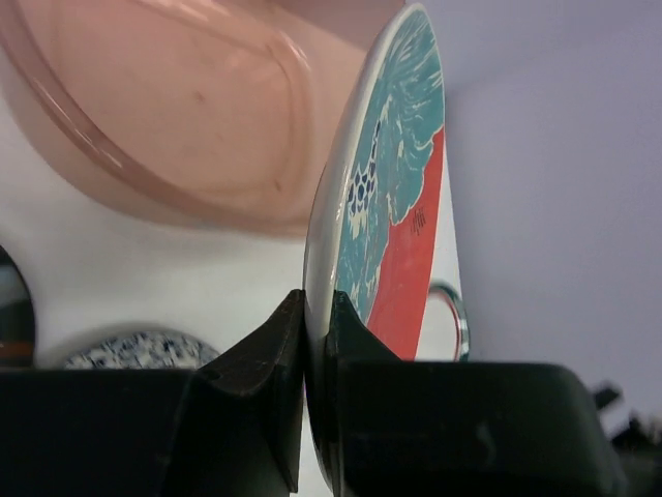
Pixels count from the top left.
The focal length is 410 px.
distance from the bin at [156, 114] to point [237, 383] is roughly 40.9 cm
The range from the camera to the bin at [156, 114] is 40.5 cm.
Of point [505, 164] and point [224, 342], the lower depth value goes to point [224, 342].
By my estimate, point [632, 35] is 64.2 cm from the camera.
As the crow flies, point [125, 78] to point [505, 164] is 67.6 cm.
For point [266, 237] versus point [237, 383], closer to the camera is point [237, 383].
